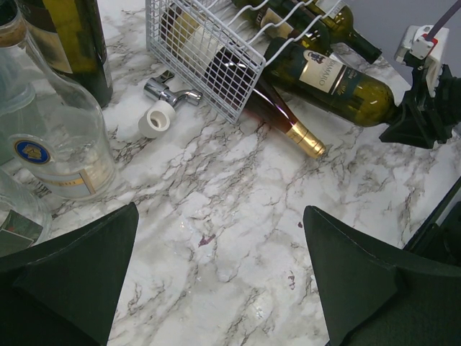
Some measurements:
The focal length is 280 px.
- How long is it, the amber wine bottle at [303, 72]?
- 20.4 cm
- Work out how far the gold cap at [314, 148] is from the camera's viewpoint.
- 44.3 cm
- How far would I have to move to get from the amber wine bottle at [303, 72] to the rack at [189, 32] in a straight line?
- 18.1 cm
